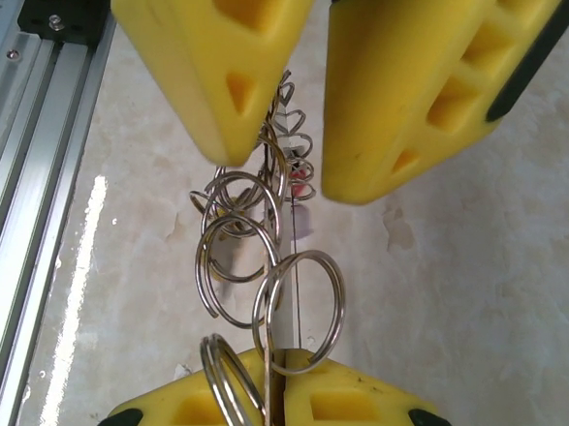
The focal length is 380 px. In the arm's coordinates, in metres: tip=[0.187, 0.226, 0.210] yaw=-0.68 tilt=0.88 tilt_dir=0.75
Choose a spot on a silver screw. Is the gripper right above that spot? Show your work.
Silver screw: at (56, 24)
Going straight down, the gripper lands at: (228, 384)
Offset right in the image: about -0.174 m
Offset up in the image: about 0.303 m
Image right, in the arm's axes = (cos(yaw), sin(yaw)) = (cos(-0.68), sin(-0.68)) = (0.778, -0.629)
Image up, in the arm's axes = (-sin(yaw), cos(yaw)) = (0.629, 0.778)
Move = offset right * image right + offset up * image up = -0.174 * (0.778, -0.629) + 0.303 * (0.629, 0.778) = (0.055, 0.345) m
Goal = tip + move = (0.187, 0.226) + (0.055, 0.345) = (0.242, 0.571) m
Distance to move = sqrt(0.055^2 + 0.345^2) = 0.349 m
Lined up (within 0.02 m)? 0.349 >= 0.02, so no
